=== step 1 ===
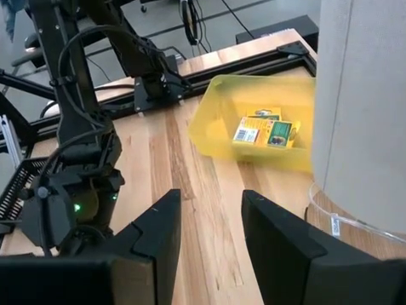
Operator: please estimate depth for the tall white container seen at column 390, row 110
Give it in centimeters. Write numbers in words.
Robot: seventeen centimetres
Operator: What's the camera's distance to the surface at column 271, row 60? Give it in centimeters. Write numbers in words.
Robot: seventy-two centimetres
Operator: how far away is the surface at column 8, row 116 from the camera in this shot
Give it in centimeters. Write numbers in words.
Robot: sixty-four centimetres
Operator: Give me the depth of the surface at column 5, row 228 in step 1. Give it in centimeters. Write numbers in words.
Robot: fifty-three centimetres
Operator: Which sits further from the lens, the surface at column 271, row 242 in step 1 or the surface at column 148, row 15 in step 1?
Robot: the surface at column 148, row 15 in step 1
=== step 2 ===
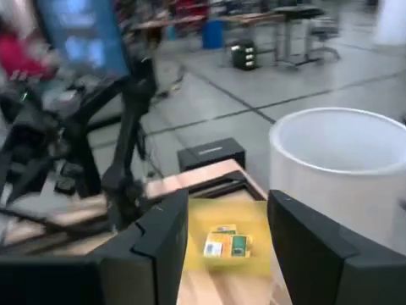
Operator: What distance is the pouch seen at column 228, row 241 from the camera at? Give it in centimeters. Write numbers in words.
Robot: sixty-seven centimetres
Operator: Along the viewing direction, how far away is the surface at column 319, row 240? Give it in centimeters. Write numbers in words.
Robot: seven centimetres
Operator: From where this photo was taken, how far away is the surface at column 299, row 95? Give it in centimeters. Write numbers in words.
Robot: three hundred seventy-two centimetres
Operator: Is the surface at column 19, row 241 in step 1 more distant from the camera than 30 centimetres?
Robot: yes
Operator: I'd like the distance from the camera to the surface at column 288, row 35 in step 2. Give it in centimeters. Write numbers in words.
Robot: four hundred ninety-three centimetres
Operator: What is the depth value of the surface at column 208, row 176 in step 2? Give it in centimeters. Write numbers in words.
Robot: ninety-six centimetres
